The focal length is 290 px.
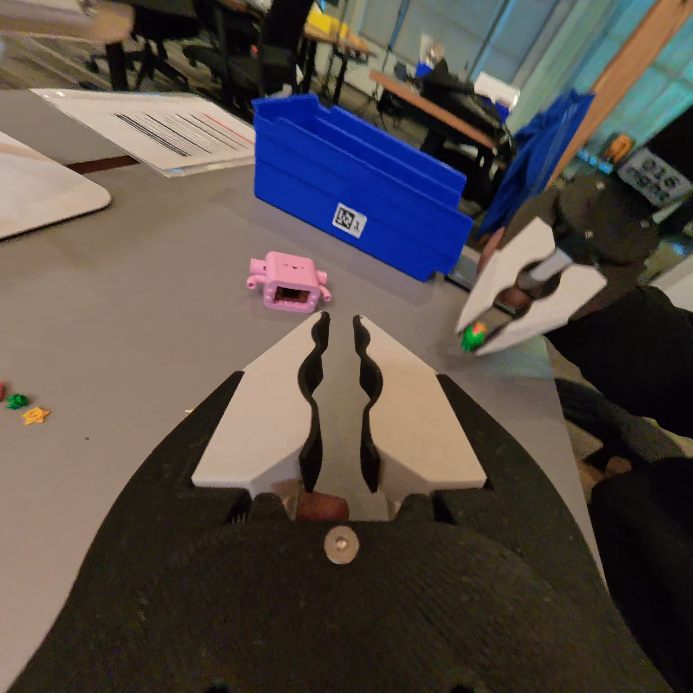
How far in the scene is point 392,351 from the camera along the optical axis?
0.350 feet

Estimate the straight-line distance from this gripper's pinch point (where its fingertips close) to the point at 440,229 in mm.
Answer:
262

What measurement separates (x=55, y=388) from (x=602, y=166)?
6.446 meters

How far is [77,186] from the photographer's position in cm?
27.8

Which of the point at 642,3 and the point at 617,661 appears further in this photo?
the point at 642,3

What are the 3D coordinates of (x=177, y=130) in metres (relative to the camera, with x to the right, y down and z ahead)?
(-0.255, -0.325, 0.437)

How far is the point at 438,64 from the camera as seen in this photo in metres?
1.212

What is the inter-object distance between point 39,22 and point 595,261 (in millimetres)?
387

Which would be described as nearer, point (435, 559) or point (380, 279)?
point (435, 559)

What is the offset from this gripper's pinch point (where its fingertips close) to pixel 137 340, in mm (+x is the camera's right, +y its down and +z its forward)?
(-149, 10, 54)

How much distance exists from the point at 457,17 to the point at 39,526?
7680mm

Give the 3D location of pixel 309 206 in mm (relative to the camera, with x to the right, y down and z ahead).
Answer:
(-48, -183, 381)

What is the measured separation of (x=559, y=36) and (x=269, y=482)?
707.3 cm

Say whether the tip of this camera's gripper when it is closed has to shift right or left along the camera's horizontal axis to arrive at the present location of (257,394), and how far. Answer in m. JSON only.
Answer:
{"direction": "left", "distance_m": 0.027}

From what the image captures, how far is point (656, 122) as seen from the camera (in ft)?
13.708

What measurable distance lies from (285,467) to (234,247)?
0.300 m

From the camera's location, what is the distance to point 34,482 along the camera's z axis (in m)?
0.141

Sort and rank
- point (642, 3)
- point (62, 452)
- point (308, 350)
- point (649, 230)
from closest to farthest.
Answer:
point (308, 350)
point (62, 452)
point (649, 230)
point (642, 3)

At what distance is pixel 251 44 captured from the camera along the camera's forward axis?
6.691 feet

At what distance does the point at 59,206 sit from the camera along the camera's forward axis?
10.01 inches

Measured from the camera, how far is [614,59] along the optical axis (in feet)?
5.956

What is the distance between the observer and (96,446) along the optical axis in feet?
0.522

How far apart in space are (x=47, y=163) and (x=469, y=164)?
2182 millimetres

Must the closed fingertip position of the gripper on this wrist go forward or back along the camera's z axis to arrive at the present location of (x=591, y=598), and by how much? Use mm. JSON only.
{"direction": "back", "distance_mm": 105}

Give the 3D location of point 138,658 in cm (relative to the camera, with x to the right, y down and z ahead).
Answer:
(-2.8, 4.2, 3.9)

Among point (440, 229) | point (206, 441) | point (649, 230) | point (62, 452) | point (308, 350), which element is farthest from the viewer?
point (440, 229)
